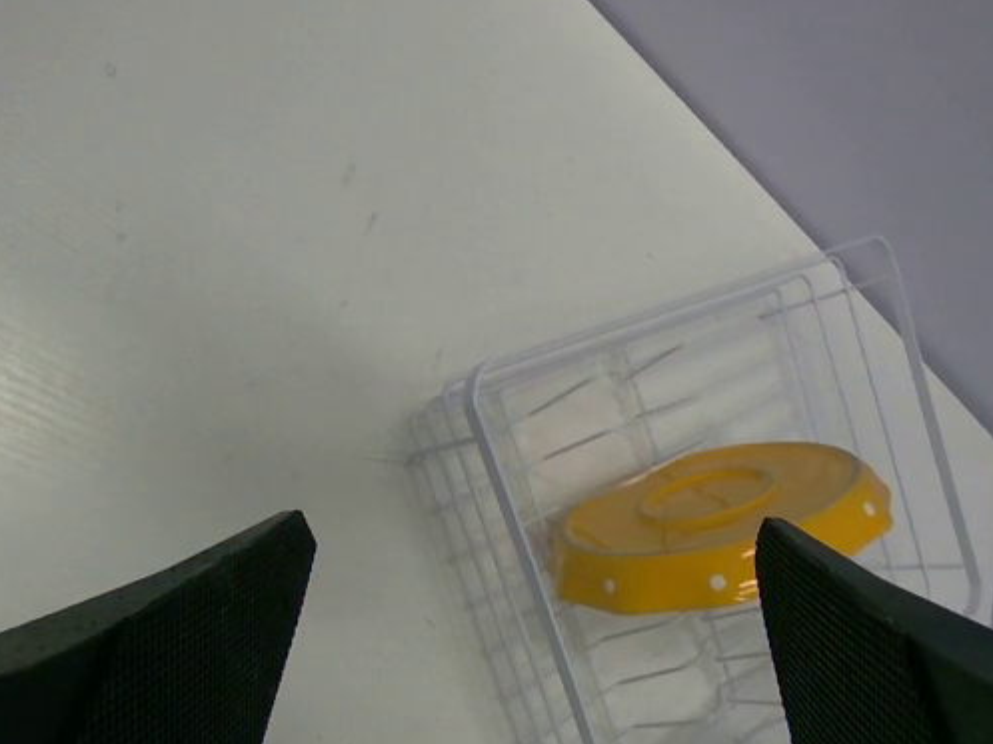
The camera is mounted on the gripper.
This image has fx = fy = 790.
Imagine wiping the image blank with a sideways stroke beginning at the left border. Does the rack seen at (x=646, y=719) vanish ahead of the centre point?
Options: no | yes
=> no
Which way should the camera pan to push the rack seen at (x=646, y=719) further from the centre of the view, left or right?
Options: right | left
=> left
